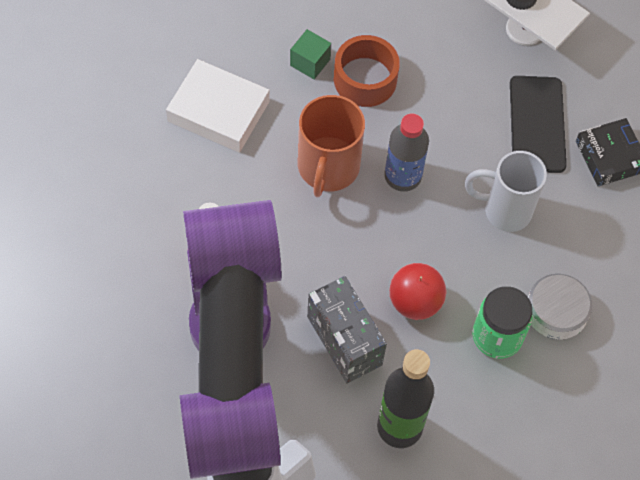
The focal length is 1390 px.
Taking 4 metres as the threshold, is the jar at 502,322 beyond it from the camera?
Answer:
No
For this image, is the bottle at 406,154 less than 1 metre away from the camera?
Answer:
No
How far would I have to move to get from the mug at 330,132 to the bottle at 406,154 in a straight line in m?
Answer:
0.15 metres
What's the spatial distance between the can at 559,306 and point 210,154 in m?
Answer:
0.53 metres
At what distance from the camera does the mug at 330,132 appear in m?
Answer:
1.97 metres
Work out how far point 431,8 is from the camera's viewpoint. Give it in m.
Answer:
2.09 metres
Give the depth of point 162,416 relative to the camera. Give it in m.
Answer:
1.80 metres
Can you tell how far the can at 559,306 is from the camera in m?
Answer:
1.85 metres
